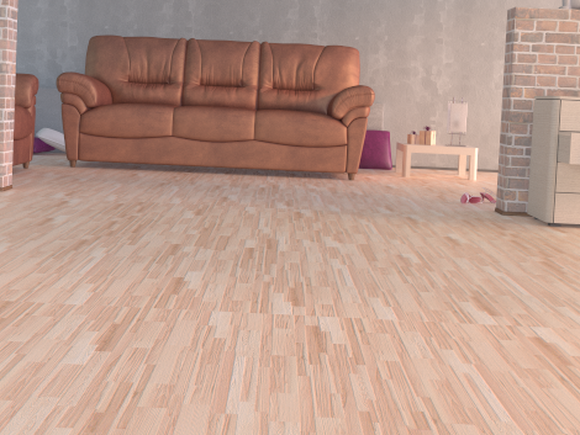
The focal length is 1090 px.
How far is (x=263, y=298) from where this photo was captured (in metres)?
2.98

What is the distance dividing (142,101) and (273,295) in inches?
204

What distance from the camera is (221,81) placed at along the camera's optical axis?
8.12 m

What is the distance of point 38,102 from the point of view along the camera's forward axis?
8.98 meters

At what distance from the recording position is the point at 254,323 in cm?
265

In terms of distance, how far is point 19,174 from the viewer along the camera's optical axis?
6.69 metres

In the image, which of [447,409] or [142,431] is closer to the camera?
[142,431]

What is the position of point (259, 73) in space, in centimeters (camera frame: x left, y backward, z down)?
(23, -813, -108)

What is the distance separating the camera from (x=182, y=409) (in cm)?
191

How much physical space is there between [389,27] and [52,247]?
5.87 metres

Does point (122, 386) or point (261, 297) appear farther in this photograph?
point (261, 297)

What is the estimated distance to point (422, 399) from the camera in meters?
2.05

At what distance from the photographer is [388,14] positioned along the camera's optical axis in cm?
909

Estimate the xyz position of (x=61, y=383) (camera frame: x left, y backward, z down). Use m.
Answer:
(0.42, -2.03, 0.31)

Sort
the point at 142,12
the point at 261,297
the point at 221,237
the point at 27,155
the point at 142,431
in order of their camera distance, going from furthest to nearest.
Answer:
the point at 142,12 → the point at 27,155 → the point at 221,237 → the point at 261,297 → the point at 142,431

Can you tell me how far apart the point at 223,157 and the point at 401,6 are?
252 cm

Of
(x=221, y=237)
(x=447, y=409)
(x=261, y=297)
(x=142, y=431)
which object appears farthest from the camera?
(x=221, y=237)

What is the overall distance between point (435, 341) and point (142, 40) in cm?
605

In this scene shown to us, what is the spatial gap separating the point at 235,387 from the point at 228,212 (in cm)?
305

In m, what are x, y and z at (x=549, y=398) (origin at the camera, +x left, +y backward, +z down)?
(-0.49, -2.11, 0.34)

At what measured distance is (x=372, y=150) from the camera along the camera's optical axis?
887cm

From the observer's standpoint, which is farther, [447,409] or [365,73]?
[365,73]

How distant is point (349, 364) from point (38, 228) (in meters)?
2.20
